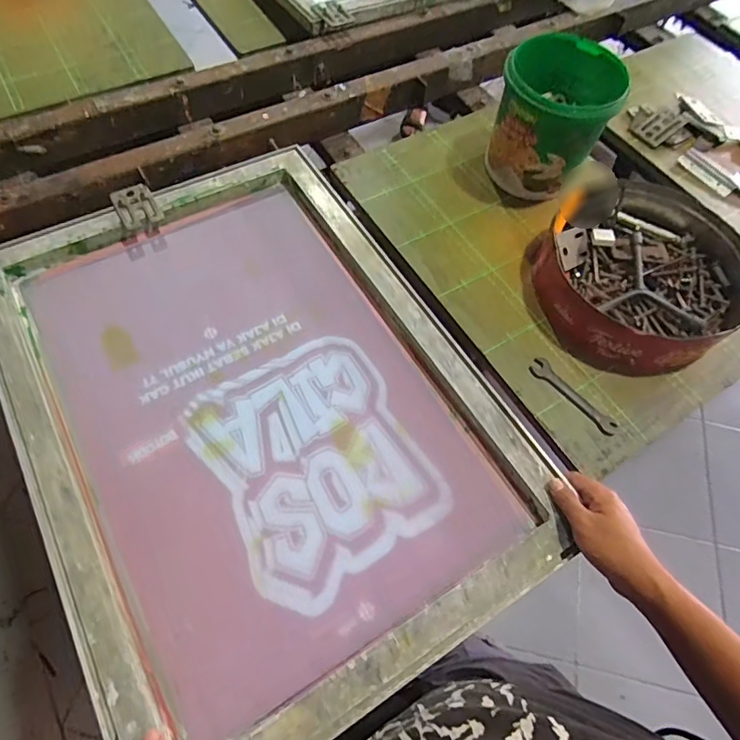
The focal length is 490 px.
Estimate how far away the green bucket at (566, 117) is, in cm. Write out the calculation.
Edge pixels: (596, 42), (495, 185)
True span across the line of sight ≈ 26.0 cm
Apparent span = √((596 − 495)² + (185 − 42)²) = 175 px
Distance from the camera = focal length × true span ÷ apparent span = 490 × 26.0 ÷ 175 = 72.8 cm
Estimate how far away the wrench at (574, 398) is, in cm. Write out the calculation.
Edge pixels: (532, 361), (614, 435)
True span across the line of sight ≈ 13.7 cm
Apparent span = √((614 − 532)² + (435 − 361)²) = 110 px
Distance from the camera = focal length × true span ÷ apparent span = 490 × 13.7 ÷ 110 = 61.0 cm
